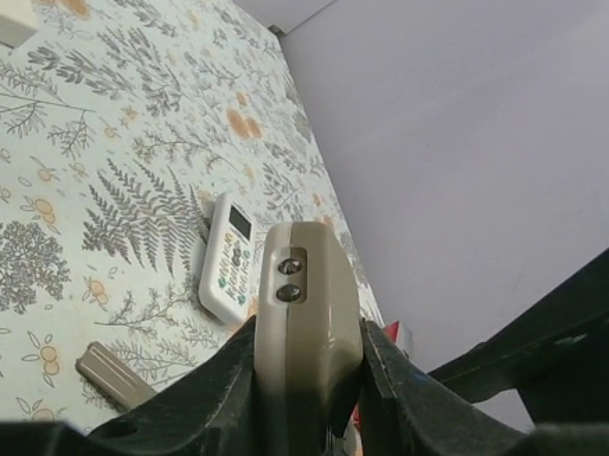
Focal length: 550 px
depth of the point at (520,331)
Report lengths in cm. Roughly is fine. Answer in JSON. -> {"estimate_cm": 17}
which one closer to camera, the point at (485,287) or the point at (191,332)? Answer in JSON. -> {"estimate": "point at (191,332)"}
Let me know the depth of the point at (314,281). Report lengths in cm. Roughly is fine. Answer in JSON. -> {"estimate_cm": 11}
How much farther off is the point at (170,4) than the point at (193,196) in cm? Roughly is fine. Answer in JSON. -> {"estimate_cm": 13}
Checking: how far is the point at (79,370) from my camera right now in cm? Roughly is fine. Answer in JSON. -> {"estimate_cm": 31}
